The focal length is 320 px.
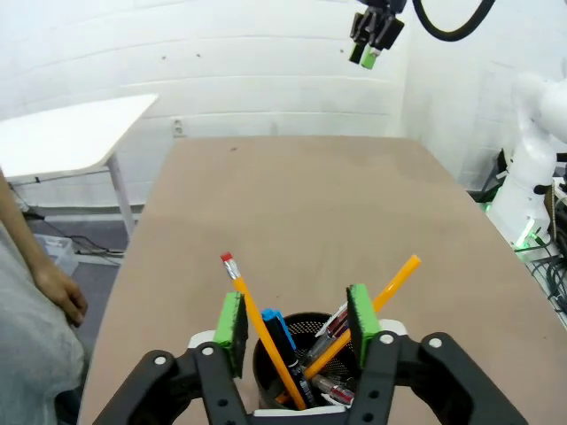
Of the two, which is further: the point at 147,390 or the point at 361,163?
the point at 361,163

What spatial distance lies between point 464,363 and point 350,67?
1.683 meters

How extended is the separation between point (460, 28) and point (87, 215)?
2196 mm

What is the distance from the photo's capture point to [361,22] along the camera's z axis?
511 millimetres

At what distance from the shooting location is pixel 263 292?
0.367 metres

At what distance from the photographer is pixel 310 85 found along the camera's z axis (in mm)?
1571

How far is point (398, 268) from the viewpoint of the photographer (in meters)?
0.402

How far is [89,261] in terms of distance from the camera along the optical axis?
5.272 feet

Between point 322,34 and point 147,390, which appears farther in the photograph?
point 322,34

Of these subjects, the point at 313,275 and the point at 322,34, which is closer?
the point at 313,275

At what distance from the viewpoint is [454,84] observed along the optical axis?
61.35 inches

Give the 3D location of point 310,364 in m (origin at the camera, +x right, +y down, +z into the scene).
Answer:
(0.021, 0.114, 0.230)

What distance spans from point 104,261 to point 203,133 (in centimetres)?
91.7

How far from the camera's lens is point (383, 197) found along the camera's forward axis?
53.5 centimetres

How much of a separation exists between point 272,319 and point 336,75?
1.583m

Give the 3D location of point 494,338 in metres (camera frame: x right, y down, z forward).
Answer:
(0.254, 0.146, 0.306)

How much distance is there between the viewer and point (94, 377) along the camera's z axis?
26.0cm

